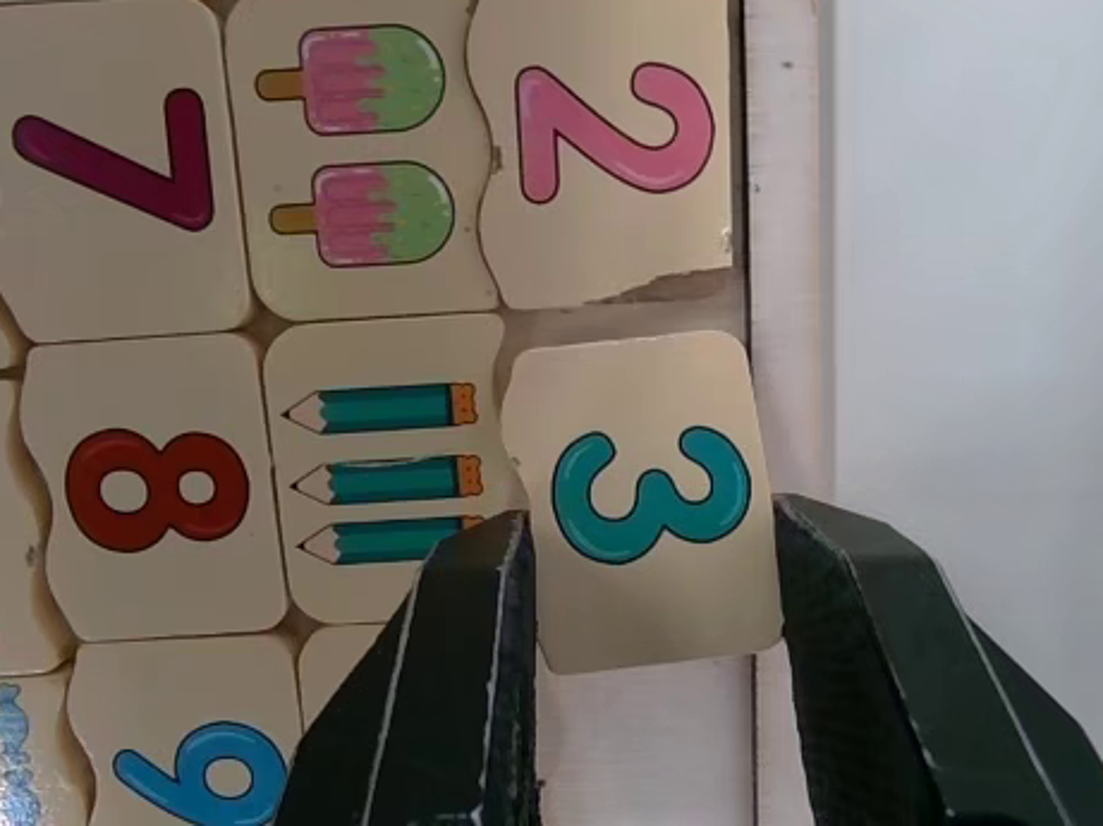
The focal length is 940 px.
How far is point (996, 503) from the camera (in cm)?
11.3
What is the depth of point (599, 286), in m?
0.10
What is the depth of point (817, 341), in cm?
10.7
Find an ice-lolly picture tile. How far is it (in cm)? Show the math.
Pixel: (604, 204)
Edge pixels: (497, 141), (729, 131)
Apparent size = √((729 − 497)² + (141 − 131)²) = 232 px
Real size ≈ 2.5 cm
Depth = focal length × real size ÷ apparent size = 940 × 2.5 ÷ 232 = 10.1 cm
